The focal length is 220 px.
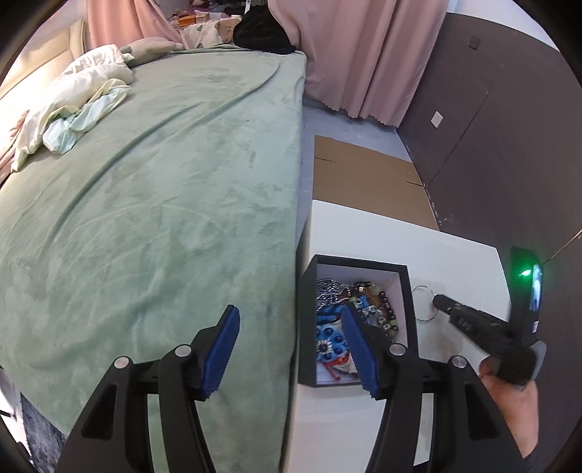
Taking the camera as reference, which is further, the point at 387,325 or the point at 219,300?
the point at 219,300

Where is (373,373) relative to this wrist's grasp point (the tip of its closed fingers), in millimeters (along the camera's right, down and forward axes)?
(31, 12, -59)

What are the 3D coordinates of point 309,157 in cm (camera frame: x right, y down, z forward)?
(9.5, -48.0, 110.6)

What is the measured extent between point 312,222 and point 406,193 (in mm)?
1028

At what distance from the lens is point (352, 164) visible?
1.136 metres

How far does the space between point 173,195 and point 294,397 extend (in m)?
0.307

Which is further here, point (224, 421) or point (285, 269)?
point (285, 269)

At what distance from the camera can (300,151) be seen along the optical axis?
418 mm

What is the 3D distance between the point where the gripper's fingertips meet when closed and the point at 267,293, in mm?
121

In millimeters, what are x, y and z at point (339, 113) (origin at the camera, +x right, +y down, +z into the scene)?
(369, -1039, 1460)

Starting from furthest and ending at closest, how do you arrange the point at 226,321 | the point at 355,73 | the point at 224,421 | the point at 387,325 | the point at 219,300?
1. the point at 355,73
2. the point at 219,300
3. the point at 387,325
4. the point at 224,421
5. the point at 226,321

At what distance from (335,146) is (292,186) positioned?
3.377 ft

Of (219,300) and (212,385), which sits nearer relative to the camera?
(212,385)

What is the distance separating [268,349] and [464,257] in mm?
376

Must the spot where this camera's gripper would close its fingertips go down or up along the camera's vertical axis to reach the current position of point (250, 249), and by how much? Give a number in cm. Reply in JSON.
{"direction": "up", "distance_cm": 3.4}

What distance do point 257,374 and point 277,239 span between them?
0.164 metres

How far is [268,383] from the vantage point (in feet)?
0.640

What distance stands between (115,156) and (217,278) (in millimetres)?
352

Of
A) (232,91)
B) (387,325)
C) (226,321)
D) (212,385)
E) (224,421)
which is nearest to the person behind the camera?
(212,385)

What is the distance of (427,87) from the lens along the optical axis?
100.2 cm

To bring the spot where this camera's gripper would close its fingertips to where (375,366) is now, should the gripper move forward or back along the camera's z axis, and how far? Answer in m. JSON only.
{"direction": "back", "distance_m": 0.058}

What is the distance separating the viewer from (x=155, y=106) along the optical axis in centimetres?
44.6

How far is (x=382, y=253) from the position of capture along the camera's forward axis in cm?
29.9

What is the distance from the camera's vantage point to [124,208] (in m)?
0.266

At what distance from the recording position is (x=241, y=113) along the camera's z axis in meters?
0.445

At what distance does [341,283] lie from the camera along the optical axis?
24.4cm

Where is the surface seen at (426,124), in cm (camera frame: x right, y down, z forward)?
(87.7, -80.7, 109.5)
